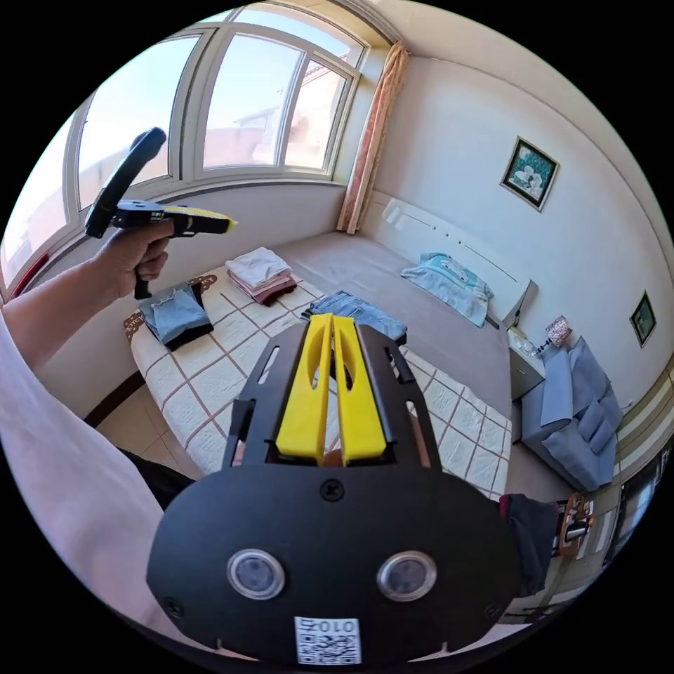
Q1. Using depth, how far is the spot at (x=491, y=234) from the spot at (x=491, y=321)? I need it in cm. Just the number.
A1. 83

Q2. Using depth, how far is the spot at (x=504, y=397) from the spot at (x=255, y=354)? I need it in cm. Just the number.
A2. 137

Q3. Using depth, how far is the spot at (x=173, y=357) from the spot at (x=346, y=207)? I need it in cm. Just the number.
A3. 185

